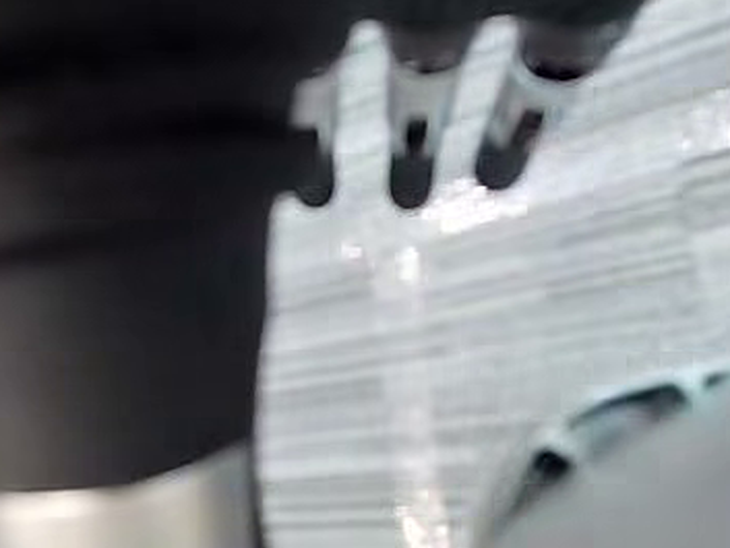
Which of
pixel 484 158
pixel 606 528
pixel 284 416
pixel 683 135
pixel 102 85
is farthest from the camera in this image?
pixel 284 416

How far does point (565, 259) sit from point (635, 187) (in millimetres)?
89

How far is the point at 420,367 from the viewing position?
673mm

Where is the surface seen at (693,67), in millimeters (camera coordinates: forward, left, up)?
(623, -300, 187)

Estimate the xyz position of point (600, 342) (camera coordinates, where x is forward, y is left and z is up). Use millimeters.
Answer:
(596, -218, -65)

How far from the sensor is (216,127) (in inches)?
1.81

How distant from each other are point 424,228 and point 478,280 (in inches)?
3.49

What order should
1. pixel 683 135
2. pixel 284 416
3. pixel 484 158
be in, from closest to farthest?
pixel 484 158 < pixel 683 135 < pixel 284 416

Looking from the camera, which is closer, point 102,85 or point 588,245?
point 102,85

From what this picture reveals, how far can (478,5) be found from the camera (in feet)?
0.354

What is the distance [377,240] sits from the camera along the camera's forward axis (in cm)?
73.5

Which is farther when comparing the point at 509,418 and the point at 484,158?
the point at 509,418

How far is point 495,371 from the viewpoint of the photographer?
63.5 centimetres

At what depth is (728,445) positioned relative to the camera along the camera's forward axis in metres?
0.114

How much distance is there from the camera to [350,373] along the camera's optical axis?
0.710 metres

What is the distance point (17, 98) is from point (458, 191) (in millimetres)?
680

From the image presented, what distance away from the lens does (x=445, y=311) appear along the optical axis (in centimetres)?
67.6

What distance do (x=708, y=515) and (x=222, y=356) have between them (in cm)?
9.7

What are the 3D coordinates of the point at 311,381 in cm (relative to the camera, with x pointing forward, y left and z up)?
(73.1, 6.5, -12.9)

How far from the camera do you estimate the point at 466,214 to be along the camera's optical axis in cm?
69.3

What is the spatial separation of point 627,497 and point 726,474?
0.022 m

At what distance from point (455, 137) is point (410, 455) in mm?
354

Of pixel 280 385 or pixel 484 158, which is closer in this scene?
pixel 484 158
